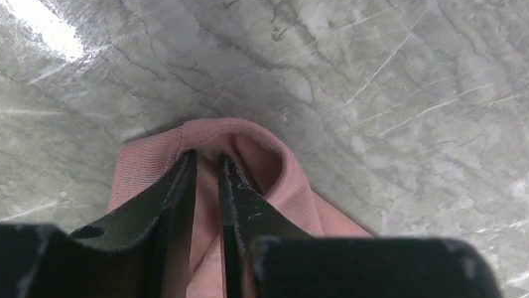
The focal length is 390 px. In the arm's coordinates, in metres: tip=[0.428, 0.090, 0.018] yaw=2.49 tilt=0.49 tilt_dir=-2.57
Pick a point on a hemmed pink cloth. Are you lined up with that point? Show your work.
Hemmed pink cloth: at (270, 167)
Spot straight below the gripper: (204, 152)
Offset right in the image ≈ 0.027 m
Offset up in the image ≈ -0.007 m
Image right, in the arm's axes = (cos(yaw), sin(yaw)) = (cos(2.49), sin(2.49)) = (-0.795, 0.606)
Image up, in the arm's axes = (-sin(yaw), cos(yaw)) = (-0.606, -0.795)
Move = offset right * image right + offset up * image up = 0.027 * (-0.795, 0.606) + (-0.007) * (-0.606, -0.795) = (-0.017, 0.022) m
New position = tip + move = (0.428, 0.090) + (-0.017, 0.022) = (0.411, 0.112) m
Length of the move = sqrt((-0.017)^2 + 0.022^2) = 0.028 m
Lined up (within 0.02 m)? 0.028 >= 0.02, so no
